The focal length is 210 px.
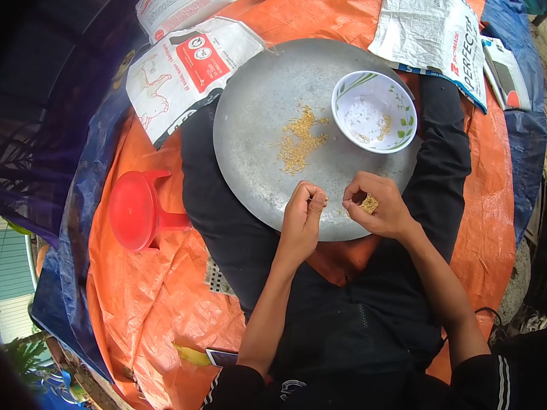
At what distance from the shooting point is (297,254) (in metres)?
0.300

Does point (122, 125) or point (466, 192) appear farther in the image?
point (122, 125)

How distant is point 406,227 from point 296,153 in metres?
0.279

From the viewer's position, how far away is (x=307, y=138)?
454 mm

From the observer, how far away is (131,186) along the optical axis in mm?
453

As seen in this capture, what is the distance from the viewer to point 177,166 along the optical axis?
57.3 centimetres

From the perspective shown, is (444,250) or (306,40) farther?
(306,40)

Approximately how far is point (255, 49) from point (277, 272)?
49.1 cm

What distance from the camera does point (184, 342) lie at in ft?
1.842

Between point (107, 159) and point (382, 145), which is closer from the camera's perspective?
point (382, 145)

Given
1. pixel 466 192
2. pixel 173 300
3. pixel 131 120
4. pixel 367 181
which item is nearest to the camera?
pixel 367 181

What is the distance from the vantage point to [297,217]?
0.293 m

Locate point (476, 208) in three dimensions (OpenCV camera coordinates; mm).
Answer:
(514, 10, 347)

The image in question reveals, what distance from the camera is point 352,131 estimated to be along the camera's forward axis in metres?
0.437

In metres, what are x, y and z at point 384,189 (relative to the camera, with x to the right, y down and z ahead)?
(0.151, -0.021, 0.258)

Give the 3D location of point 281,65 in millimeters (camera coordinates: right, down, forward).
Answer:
(13, -348, 440)

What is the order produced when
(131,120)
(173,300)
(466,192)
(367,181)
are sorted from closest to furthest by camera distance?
(367,181), (466,192), (173,300), (131,120)

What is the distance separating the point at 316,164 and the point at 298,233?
216mm

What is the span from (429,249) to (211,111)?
547 millimetres

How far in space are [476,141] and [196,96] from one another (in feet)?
2.498

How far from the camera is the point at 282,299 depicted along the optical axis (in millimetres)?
321

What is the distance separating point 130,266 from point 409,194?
0.841 meters

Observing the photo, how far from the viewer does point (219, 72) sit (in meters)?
0.461
